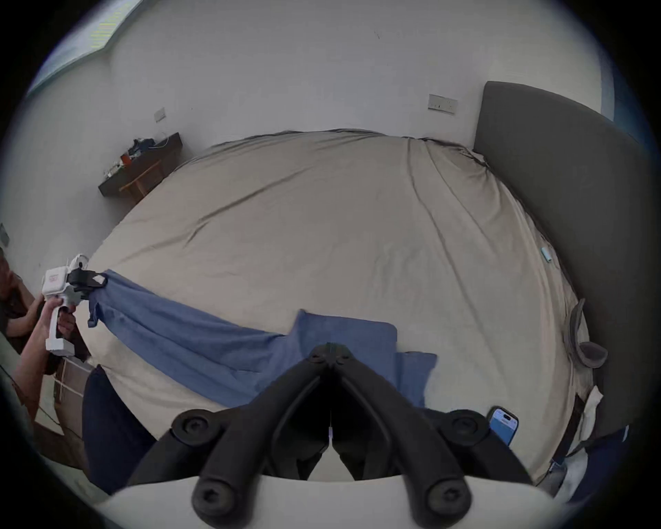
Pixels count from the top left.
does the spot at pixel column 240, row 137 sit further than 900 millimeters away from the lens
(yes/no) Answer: Yes.
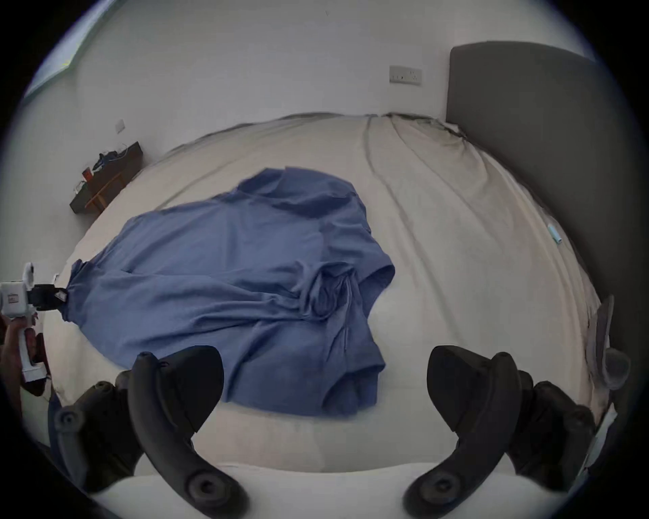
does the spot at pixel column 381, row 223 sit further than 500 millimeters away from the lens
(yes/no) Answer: No.
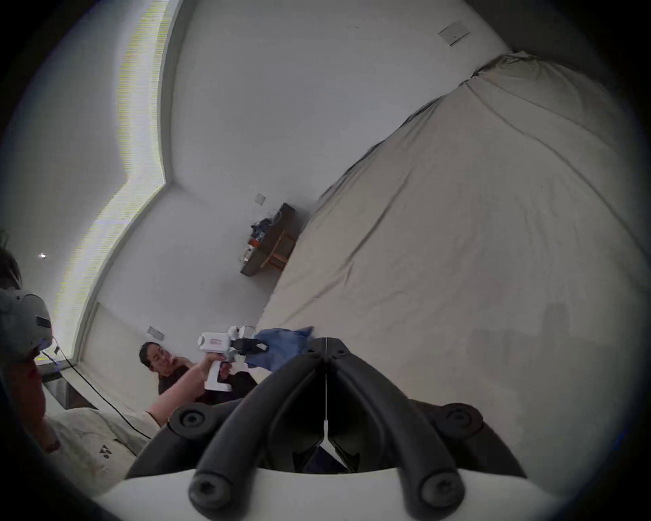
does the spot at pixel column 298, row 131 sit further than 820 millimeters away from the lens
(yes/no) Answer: Yes.
